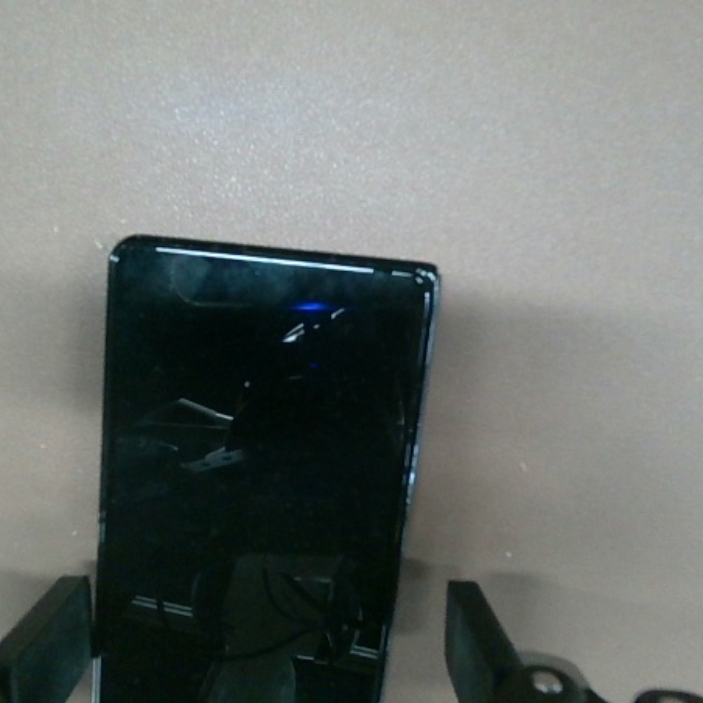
What's the distance to the phone near (265, 377) from the camera position, in metres? -> Maybe 0.131 meters.
